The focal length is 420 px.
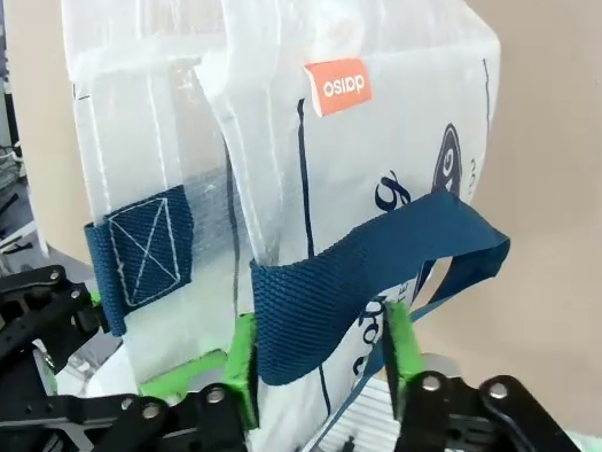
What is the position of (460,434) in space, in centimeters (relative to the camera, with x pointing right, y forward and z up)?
(4.2, 9.4, -5.3)

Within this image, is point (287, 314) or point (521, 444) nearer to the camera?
point (521, 444)

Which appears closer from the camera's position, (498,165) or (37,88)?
(498,165)

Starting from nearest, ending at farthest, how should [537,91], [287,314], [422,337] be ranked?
[287,314], [537,91], [422,337]

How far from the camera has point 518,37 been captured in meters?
0.282

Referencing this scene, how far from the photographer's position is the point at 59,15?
0.461 meters

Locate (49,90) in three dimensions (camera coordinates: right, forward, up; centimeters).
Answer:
(-37.1, 52.5, 20.8)

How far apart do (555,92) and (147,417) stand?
0.350m

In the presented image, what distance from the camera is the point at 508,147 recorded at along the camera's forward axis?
0.322m

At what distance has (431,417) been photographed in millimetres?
87

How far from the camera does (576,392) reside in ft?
1.204

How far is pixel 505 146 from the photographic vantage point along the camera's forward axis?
0.323m

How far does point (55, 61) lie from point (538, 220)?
2.056 ft

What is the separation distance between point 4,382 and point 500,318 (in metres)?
0.408

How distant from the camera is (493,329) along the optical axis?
38.9 centimetres

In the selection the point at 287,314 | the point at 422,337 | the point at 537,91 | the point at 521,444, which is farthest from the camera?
the point at 422,337

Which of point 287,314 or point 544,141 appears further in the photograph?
point 544,141

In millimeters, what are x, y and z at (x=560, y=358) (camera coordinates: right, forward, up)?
(273, 364, -134)

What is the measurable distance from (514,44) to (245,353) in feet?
1.029

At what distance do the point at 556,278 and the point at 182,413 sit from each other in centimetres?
36.4

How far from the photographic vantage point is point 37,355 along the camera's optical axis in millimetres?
153

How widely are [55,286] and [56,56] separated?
0.472m

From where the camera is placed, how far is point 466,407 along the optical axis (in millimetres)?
94
